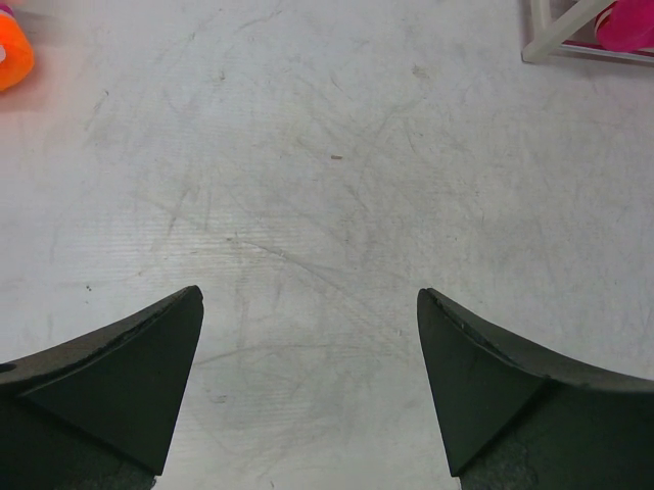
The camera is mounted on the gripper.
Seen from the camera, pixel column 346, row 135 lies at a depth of 14.8 in.
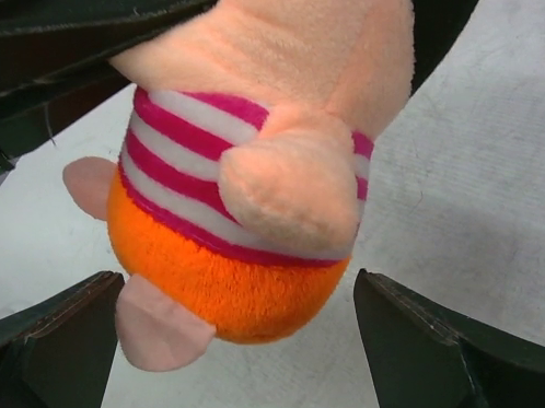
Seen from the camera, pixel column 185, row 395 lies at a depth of 12.4 in.
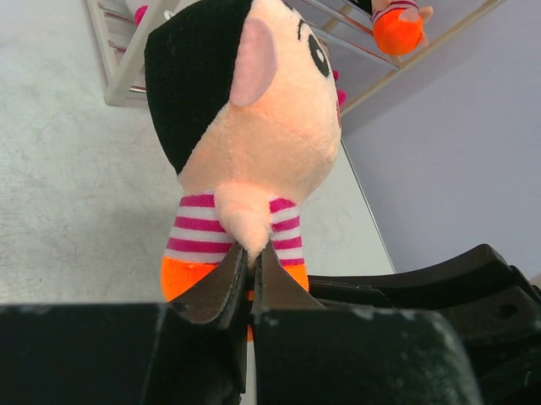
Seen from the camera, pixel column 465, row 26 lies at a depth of 19.8 in.
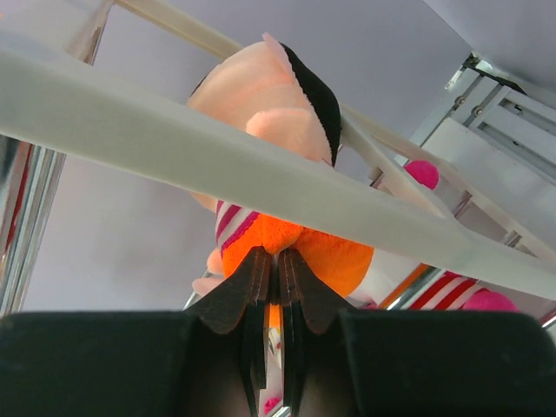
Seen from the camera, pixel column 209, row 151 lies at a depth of 3.3 in.
